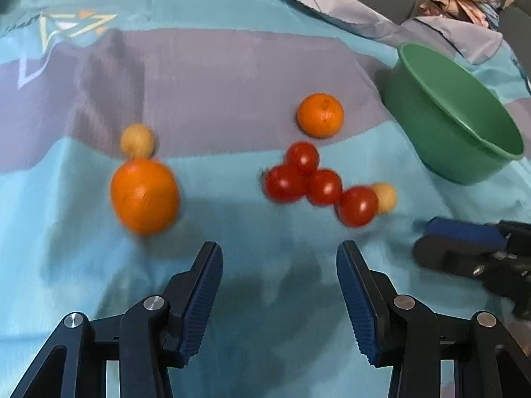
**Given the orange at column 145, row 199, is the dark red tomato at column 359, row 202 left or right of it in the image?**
Right.

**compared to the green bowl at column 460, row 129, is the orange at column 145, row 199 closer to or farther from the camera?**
Closer.

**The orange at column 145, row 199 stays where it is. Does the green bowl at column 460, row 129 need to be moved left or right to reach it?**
Left.

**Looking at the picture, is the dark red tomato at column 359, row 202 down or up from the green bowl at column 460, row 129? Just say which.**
Down.

